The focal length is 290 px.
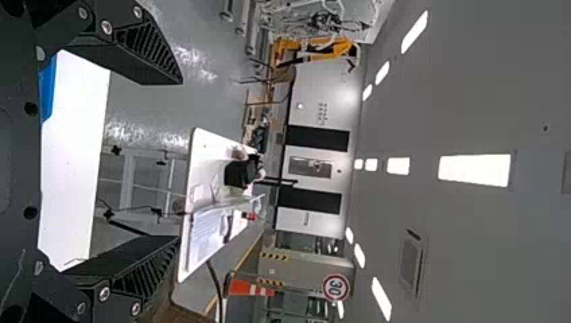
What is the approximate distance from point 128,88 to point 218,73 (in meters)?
1.661

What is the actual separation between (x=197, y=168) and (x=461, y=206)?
2851 millimetres

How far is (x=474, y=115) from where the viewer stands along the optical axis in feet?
9.657

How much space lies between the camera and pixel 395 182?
5.179 meters

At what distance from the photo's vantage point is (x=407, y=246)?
4.248 metres

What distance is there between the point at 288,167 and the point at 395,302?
18.004 ft

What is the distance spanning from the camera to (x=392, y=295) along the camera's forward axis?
4588mm

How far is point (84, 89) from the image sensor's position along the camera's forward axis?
0.483 meters

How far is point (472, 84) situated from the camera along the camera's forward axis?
3055mm

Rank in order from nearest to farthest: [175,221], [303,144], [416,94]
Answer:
[175,221] < [416,94] < [303,144]

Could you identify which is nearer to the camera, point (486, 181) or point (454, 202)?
point (486, 181)

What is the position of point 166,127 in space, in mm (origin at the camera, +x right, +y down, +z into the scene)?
(-958, -263, 2326)

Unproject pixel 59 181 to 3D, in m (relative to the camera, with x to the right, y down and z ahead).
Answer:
(-0.357, 0.033, 0.456)

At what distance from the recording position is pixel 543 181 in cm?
199.2

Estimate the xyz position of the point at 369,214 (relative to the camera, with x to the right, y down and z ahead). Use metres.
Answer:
(1.921, 1.261, 6.708)

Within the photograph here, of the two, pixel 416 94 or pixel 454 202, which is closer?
pixel 454 202

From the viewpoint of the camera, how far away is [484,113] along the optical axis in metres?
2.773

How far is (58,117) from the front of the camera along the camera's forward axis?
0.443 m

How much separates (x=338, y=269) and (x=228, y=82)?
215.19 inches

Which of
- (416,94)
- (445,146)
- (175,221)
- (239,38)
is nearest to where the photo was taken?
(175,221)

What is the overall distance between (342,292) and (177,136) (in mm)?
4278

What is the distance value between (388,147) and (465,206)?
309.4 centimetres

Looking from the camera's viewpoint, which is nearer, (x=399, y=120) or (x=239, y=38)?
(x=239, y=38)
